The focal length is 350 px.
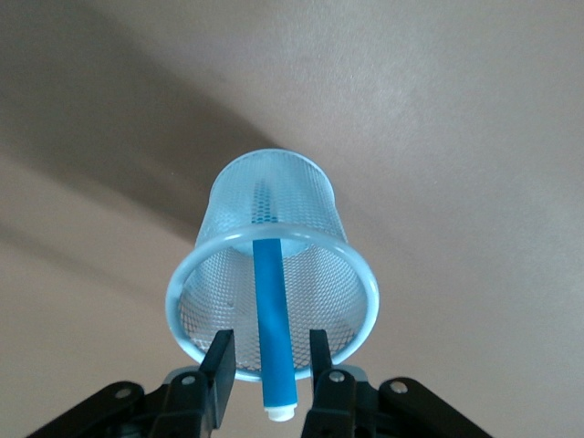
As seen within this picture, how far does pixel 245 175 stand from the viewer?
0.602ft

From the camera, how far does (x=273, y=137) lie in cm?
20.5

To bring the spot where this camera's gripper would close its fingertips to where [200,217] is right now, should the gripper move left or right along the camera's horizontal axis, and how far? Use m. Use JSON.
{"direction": "left", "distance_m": 0.050}

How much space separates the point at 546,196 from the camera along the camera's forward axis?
0.795 feet

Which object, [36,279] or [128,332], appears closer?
[36,279]

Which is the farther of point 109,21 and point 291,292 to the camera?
point 291,292

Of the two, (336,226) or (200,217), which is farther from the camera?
(200,217)

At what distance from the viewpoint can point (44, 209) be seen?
0.216 meters

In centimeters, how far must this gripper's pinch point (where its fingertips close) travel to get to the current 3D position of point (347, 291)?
4.6

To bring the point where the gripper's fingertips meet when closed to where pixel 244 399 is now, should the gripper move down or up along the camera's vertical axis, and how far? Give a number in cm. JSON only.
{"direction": "down", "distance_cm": 11.0}

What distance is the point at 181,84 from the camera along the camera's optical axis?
0.610ft

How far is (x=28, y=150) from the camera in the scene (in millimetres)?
197

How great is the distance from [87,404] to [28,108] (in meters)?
0.162

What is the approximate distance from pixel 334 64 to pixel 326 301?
127mm

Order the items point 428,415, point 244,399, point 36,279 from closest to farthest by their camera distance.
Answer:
point 428,415 → point 36,279 → point 244,399

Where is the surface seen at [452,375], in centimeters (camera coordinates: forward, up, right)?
(34.1, -15.1, 15.4)

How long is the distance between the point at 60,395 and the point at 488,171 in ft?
1.278

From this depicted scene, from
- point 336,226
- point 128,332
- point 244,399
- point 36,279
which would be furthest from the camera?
point 244,399

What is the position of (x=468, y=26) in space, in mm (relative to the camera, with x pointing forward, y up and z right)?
(183, 101, 91)

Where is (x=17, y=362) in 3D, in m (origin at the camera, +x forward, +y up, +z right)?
(0.283, -0.115, -0.223)

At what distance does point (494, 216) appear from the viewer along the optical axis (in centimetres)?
24.7

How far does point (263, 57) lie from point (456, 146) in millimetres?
128

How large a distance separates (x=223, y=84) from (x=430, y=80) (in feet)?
0.375

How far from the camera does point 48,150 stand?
198mm

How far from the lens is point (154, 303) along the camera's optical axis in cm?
26.3

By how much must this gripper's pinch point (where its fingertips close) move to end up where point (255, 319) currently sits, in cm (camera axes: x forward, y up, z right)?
(3.4, 0.4, -1.1)

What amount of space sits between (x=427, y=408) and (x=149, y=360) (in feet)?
0.859
